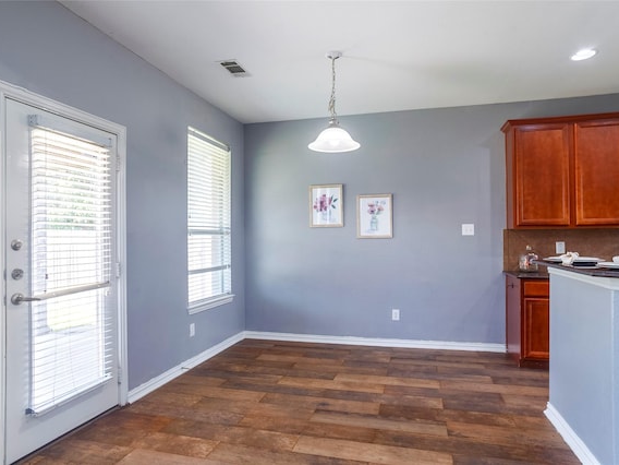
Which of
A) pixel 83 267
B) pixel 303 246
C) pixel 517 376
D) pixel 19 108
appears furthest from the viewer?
pixel 303 246

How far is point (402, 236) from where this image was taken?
165 inches

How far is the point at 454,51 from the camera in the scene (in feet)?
9.20

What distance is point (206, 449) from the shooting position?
2.20 metres

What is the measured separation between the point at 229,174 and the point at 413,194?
7.06ft

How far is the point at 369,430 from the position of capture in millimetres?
2359

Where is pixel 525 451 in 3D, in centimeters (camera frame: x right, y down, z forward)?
(124, 125, 209)

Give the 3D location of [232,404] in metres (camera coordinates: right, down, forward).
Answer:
(-0.58, 1.29, 2.77)

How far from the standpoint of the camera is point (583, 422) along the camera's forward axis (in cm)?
202

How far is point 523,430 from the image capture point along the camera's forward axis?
2310mm

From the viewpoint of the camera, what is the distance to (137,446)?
2.23 m

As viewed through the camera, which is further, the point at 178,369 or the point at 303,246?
the point at 303,246

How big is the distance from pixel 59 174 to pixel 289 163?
8.69ft

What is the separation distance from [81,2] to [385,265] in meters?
3.49

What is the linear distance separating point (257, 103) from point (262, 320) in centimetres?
257

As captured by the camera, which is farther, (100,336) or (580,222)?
(580,222)

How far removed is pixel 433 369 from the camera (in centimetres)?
342

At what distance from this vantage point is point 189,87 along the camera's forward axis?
11.6 feet

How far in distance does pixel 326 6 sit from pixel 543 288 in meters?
3.01

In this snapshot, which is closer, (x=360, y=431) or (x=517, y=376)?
(x=360, y=431)

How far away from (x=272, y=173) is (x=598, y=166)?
11.2 ft

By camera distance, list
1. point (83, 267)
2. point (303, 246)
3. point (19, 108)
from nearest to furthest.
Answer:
1. point (19, 108)
2. point (83, 267)
3. point (303, 246)

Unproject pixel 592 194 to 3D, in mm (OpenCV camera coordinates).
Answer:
(2684, -357, 3440)
